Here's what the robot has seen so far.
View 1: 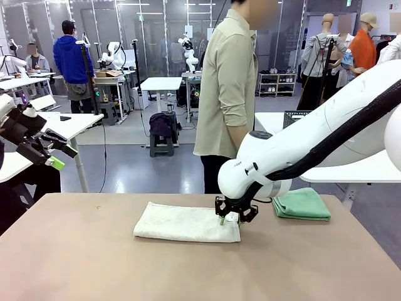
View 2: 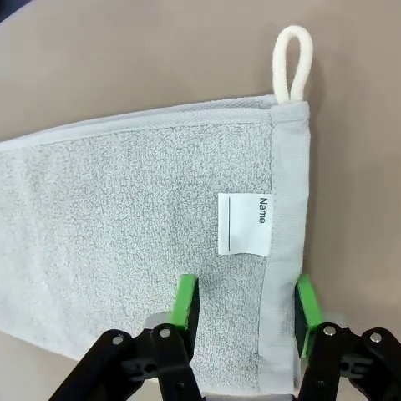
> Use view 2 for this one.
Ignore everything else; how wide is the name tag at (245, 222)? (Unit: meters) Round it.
0.03m
